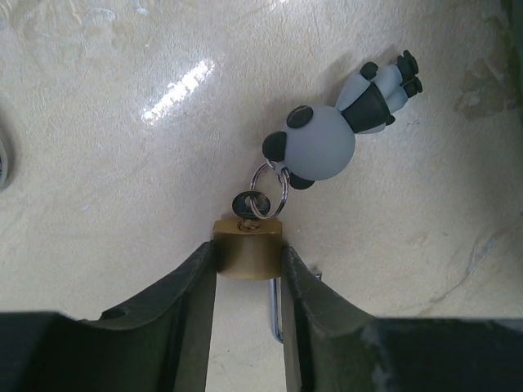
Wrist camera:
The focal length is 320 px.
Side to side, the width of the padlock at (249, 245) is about 28mm.
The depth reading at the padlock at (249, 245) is 134mm.
